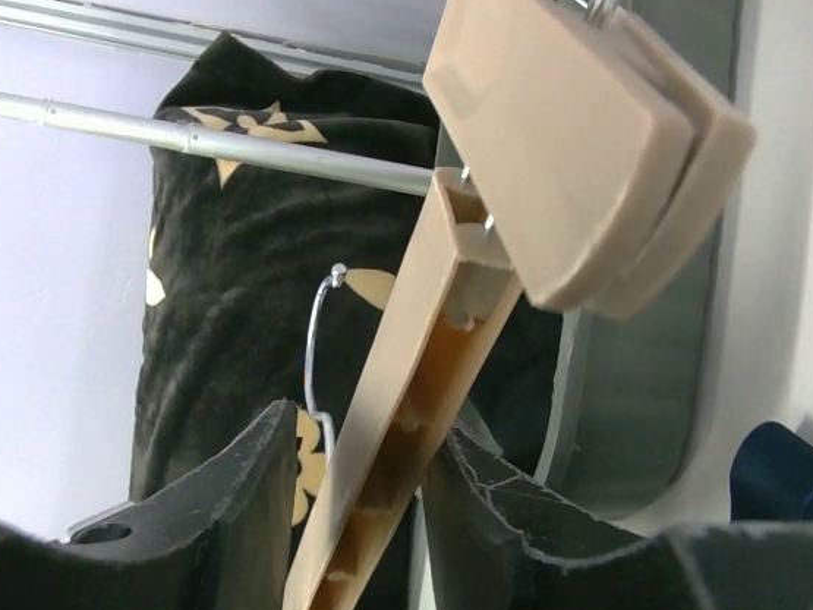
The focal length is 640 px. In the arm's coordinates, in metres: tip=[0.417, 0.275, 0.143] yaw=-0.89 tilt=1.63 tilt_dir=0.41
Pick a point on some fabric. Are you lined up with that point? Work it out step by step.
Fabric: pixel (793, 484)
Spot straight below the gripper: (797, 489)
Error right in the picture ≈ -0.001 m
Error up in the picture ≈ 0.002 m
Picture right, in the arm's axes = (cos(yaw), sin(yaw)) = (cos(-0.89), sin(-0.89)) = (0.629, -0.777)
Picture up, in the arm's axes = (-sin(yaw), cos(yaw)) = (0.777, 0.629)
Move = error right × picture right + error up × picture up = -0.001 × (0.629, -0.777) + 0.002 × (0.777, 0.629) = (0.001, 0.002) m
Goal = tip + move = (0.417, 0.275) + (0.001, 0.002) = (0.418, 0.277) m
Length of the move = √(0.001² + 0.002²) = 0.002 m
Lined up (within 0.02 m)? 0.002 < 0.02, so yes
